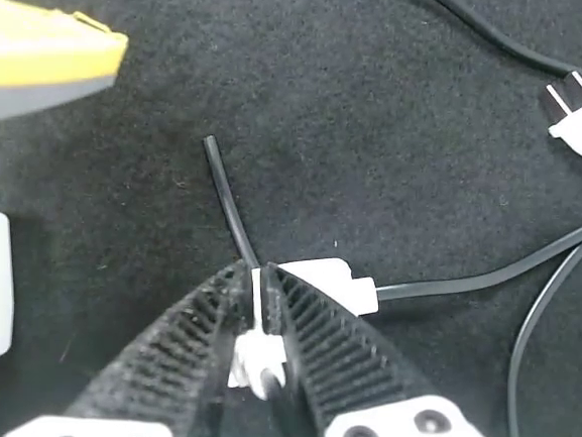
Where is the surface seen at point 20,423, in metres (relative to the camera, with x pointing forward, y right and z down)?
(0.157, -0.092, 0.070)

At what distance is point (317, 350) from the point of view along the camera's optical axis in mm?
95

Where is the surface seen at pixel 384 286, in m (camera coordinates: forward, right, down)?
(0.171, 0.035, 0.025)

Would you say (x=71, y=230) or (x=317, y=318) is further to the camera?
(x=71, y=230)

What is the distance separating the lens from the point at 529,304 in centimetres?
17.5

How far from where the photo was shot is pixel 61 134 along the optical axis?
0.550 feet

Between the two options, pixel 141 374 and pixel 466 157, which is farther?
pixel 466 157

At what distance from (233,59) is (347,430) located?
0.466ft

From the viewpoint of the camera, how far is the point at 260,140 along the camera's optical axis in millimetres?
173

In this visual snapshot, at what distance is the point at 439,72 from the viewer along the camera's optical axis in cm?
18.1

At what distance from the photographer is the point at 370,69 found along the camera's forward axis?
7.06 inches

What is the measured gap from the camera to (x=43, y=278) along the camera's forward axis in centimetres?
16.2

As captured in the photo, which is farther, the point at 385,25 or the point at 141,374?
the point at 385,25

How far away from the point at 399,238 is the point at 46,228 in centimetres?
12.8

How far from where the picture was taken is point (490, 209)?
0.583ft

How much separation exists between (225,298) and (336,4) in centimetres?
12.9

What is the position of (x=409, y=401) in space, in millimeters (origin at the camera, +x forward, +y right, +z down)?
(81, 21, 32)

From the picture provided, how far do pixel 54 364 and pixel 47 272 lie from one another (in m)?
0.03

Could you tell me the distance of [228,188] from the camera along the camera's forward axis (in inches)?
6.62

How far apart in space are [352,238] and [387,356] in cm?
8.3

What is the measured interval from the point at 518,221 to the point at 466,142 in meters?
0.04
